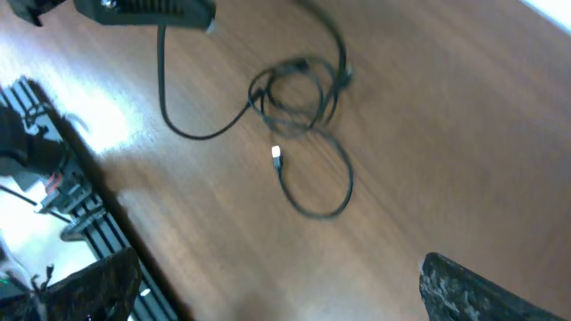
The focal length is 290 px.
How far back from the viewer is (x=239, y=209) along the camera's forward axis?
0.465 meters

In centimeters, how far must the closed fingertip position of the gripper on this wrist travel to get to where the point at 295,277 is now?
36.5

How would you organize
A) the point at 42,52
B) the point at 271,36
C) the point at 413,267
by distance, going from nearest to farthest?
the point at 413,267 → the point at 271,36 → the point at 42,52

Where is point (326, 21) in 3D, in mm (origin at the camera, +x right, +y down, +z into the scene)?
(79, -247, 516)

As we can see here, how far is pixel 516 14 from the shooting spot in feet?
1.546

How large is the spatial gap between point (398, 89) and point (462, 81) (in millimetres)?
100

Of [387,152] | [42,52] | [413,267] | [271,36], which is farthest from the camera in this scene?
[42,52]

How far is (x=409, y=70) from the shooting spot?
18.71 inches

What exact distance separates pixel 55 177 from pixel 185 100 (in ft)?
0.819

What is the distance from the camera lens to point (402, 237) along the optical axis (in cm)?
42.2

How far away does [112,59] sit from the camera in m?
0.563

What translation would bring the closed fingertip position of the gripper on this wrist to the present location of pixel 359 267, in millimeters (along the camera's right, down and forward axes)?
(113, 123, 327)

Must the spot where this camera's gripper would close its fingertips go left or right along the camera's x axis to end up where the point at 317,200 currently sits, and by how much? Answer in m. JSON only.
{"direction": "right", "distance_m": 0.053}

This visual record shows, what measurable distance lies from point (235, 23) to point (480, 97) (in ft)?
1.441

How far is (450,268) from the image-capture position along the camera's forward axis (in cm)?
8.0

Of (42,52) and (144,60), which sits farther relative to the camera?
(42,52)

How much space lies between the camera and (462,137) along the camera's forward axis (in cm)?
44.1

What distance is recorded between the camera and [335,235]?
0.436m

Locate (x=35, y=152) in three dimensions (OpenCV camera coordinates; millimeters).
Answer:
(-383, -12, 443)

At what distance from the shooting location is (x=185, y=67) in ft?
1.757

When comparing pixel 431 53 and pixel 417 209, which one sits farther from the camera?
pixel 431 53

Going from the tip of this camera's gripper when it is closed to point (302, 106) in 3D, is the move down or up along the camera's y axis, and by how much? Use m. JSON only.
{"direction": "up", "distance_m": 0.125}

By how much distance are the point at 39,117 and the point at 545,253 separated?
840 millimetres

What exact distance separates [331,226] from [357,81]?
242 millimetres

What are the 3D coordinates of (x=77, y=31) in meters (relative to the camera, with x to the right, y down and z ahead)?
(-0.424, -0.265, 0.591)

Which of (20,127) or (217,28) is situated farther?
(217,28)

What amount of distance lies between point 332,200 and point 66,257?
0.455 metres
